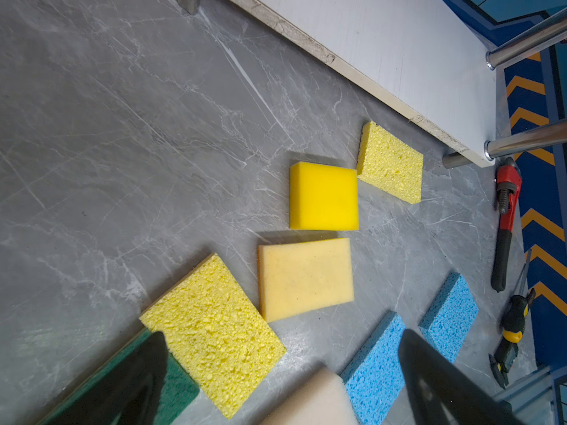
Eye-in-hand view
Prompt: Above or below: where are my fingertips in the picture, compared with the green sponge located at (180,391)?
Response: Above.

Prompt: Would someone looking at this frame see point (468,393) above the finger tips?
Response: No.

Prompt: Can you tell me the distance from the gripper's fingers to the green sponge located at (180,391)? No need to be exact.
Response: ~6 inches.

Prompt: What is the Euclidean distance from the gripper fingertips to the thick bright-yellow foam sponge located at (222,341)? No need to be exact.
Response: ~6 inches.

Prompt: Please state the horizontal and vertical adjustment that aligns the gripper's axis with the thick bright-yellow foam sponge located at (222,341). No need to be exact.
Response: Left 2 inches and down 4 inches.

